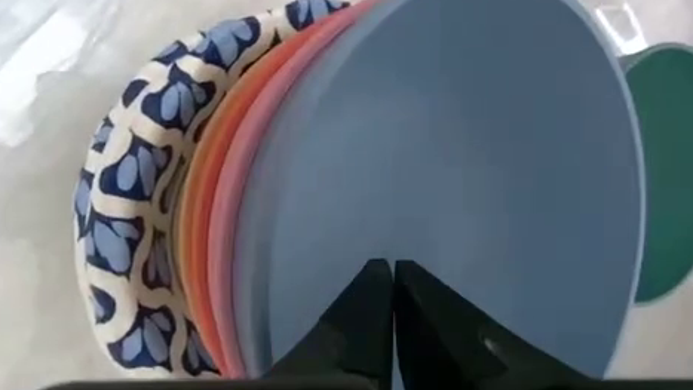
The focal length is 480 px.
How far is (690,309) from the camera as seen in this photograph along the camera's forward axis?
18.38 inches

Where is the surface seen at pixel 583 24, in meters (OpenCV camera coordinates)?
(0.070, -0.050, 0.141)

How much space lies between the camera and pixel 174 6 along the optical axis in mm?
207

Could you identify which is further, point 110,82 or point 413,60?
point 110,82

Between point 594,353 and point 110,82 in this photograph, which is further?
point 110,82

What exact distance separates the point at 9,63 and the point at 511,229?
0.655 ft

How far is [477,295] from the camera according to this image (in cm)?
17.4

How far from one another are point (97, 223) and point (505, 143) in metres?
0.137

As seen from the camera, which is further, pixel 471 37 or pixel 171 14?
pixel 171 14

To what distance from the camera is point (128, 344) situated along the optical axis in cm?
14.9

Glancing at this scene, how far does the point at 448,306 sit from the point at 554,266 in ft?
0.367

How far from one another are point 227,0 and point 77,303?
0.486 feet

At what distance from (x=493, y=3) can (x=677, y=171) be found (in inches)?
10.66

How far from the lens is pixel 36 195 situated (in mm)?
191

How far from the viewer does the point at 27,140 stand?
188mm

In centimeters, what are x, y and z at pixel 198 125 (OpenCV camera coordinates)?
(-4.9, -2.3, 16.0)

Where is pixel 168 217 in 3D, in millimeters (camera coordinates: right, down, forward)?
(-58, 7, 156)

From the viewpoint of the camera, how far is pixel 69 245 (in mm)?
199

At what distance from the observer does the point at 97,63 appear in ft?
0.643

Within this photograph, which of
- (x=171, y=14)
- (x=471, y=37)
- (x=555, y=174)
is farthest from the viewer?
(x=171, y=14)

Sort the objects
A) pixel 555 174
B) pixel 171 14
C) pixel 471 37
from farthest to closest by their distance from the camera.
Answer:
pixel 171 14 → pixel 555 174 → pixel 471 37

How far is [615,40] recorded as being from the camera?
35.9 centimetres

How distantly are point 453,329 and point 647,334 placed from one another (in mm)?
461
